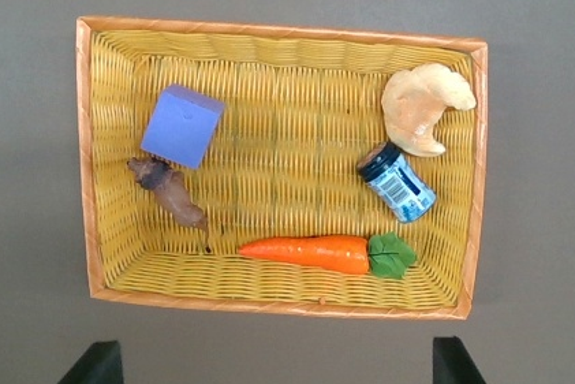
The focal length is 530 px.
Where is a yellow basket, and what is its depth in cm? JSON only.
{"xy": [301, 89], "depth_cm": 56.6}
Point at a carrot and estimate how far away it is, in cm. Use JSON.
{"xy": [385, 254], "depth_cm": 55.8}
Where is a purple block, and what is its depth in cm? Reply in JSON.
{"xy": [182, 125], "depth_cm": 50.9}
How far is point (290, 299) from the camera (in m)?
0.545
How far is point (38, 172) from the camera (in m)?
0.580
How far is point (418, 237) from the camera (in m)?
0.579
